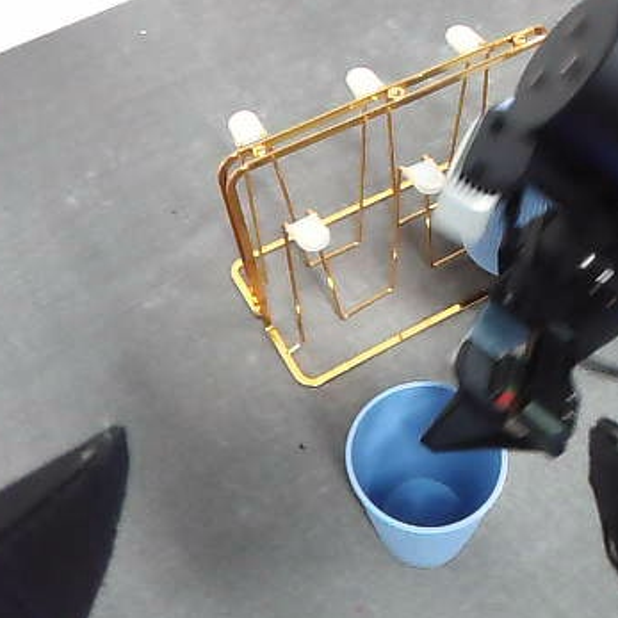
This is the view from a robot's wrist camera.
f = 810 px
1. Operator question: how far should I jog the arm left/right and up/down to center on the upright cup at pixel (x=428, y=476)?
4.4 centimetres right and 22.2 centimetres down to line up with the upright cup at pixel (x=428, y=476).
2. Please report the distance between the lens and the rack at pixel (x=305, y=232).
Somewhere near 45.7 centimetres.
3. The rack at pixel (x=305, y=232), left or right of the fingertips, and how much?
About 3.0 centimetres left.
4. What is the depth value of the upright cup at pixel (x=428, y=476)?
Close to 51.4 centimetres.
